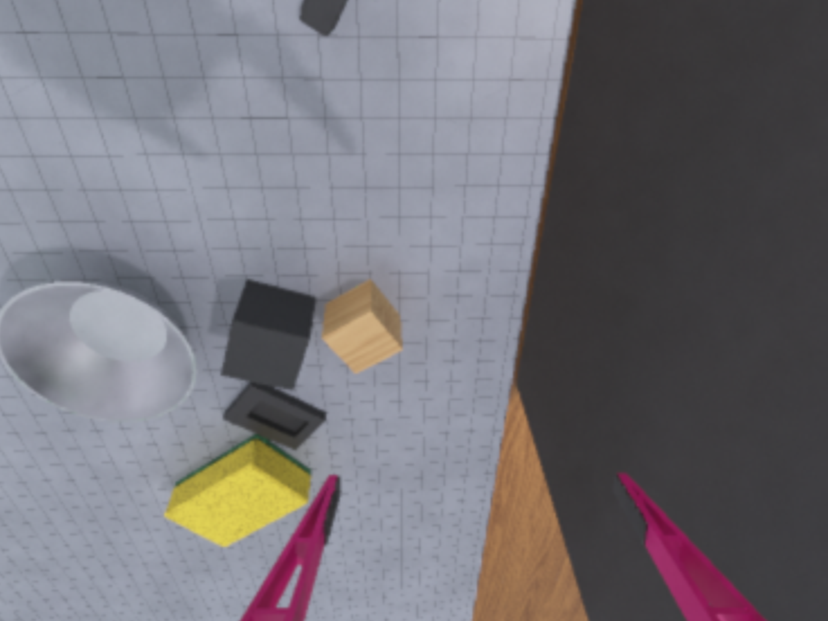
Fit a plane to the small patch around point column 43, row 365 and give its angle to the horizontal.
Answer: about 53°
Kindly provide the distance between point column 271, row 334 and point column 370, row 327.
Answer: about 64 mm
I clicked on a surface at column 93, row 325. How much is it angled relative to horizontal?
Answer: about 0°
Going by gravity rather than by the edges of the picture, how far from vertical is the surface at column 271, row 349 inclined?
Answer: about 90°
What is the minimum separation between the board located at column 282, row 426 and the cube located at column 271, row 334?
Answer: about 42 mm
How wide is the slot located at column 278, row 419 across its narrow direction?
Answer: about 24 mm
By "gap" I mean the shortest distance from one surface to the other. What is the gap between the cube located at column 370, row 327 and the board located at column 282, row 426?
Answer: about 81 mm
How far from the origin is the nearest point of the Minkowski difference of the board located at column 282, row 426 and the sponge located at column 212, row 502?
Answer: about 7 mm
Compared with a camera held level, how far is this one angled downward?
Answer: about 54°
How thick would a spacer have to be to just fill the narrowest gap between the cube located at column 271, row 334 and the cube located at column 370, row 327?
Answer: about 8 mm
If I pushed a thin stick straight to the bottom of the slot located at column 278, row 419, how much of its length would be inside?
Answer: about 7 mm
